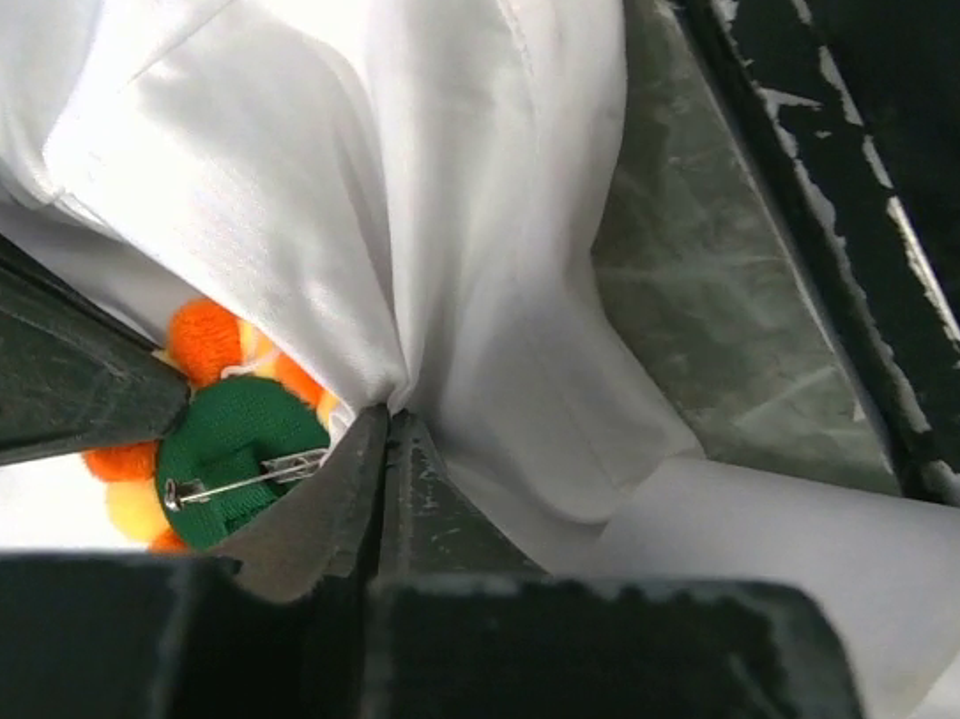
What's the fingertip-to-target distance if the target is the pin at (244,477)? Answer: 31 mm
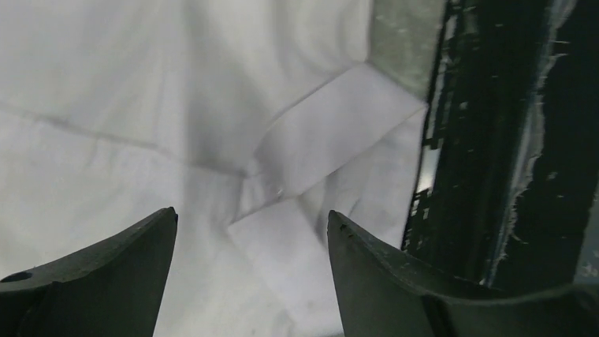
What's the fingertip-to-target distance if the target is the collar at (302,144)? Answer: 81 mm
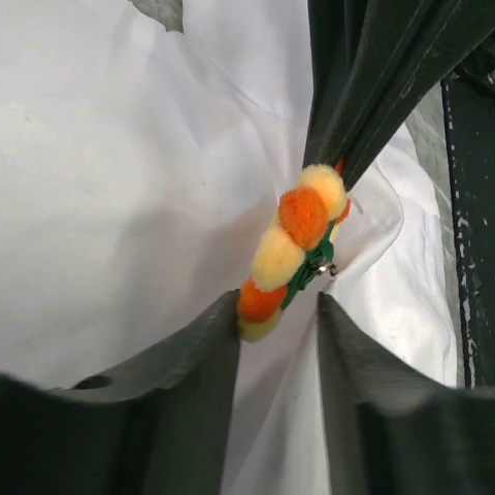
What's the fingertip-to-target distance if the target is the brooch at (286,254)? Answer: 35 mm
